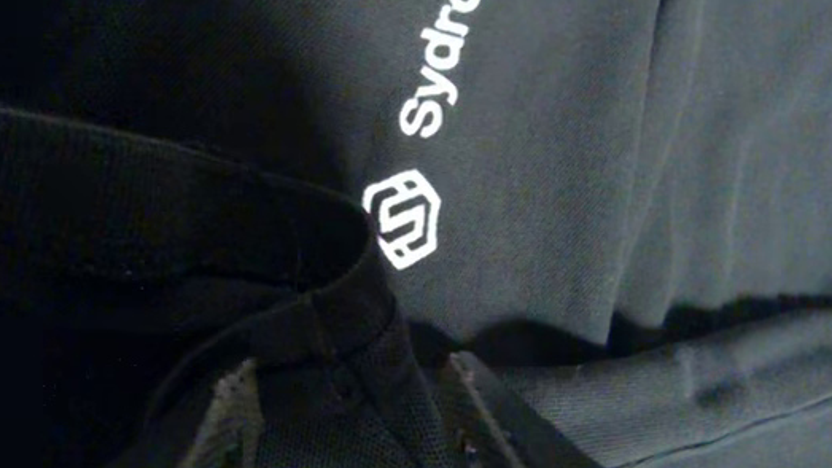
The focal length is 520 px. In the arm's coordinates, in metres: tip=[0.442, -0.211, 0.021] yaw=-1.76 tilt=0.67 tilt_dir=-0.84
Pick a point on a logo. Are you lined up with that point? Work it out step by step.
Logo: at (400, 198)
Spot straight below the gripper: (330, 369)
Offset right in the image: about 0.021 m
Offset up in the image: about 0.036 m
Image right, in the arm's axes = (cos(yaw), sin(yaw)) = (cos(-1.76), sin(-1.76)) = (-0.188, -0.982)
Image up, in the arm's axes = (-sin(yaw), cos(yaw)) = (0.982, -0.188)
Move = offset right * image right + offset up * image up = 0.021 * (-0.188, -0.982) + 0.036 * (0.982, -0.188) = (0.031, -0.027) m
New position = tip + move = (0.442, -0.211) + (0.031, -0.027) = (0.473, -0.238) m
Distance to move = sqrt(0.031^2 + (-0.027)^2) = 0.041 m
Lined up (within 0.02 m)? 0.041 >= 0.02, so no
